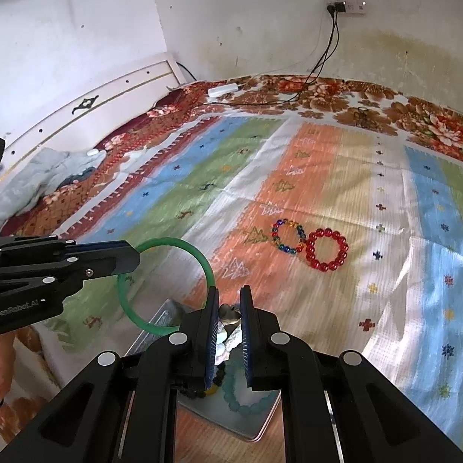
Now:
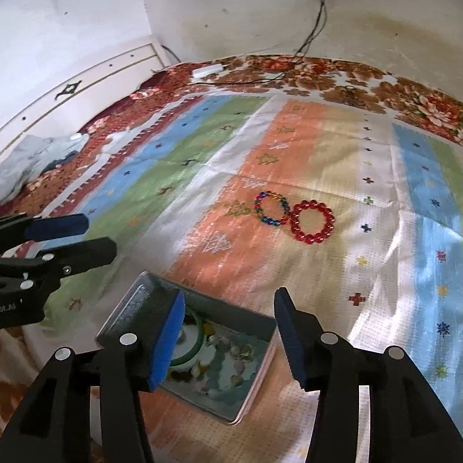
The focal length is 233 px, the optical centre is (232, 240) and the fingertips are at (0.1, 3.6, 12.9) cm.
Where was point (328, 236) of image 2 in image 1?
[341, 264]
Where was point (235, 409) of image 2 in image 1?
[253, 427]
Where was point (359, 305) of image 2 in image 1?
[369, 330]
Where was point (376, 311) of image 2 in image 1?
[384, 336]
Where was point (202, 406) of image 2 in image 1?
[220, 424]
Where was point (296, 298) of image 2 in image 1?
[310, 324]
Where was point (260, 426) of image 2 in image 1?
[273, 442]
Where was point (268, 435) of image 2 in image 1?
[280, 451]
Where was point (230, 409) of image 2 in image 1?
[248, 427]
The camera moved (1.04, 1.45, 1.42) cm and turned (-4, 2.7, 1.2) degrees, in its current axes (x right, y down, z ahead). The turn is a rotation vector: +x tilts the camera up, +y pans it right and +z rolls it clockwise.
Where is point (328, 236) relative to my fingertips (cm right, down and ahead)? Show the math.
Match in image 1: (341, 264)
Lens distortion: too large to triangulate
Depth ≈ 29.2 cm
Right of the camera ≈ 12.8 cm
Down from the camera ≈ -0.4 cm
Offset = (right, down, depth) − fingertips = (12.8, -0.4, 29.2) − (0.1, 3.6, 12.9) = (12.7, -4.0, 16.3) cm
Between the fingers? no
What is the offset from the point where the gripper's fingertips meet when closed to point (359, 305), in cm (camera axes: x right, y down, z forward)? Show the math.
Match in image 1: (369, 330)
Lens distortion: too large to triangulate
Depth ≈ 22.3 cm
Right of the camera ≈ 14.1 cm
Down from the camera ≈ 7.2 cm
Offset = (right, down, depth) − fingertips = (14.1, 7.2, 22.3) − (0.1, 3.6, 12.9) = (14.0, 3.6, 9.4) cm
Between the fingers? no
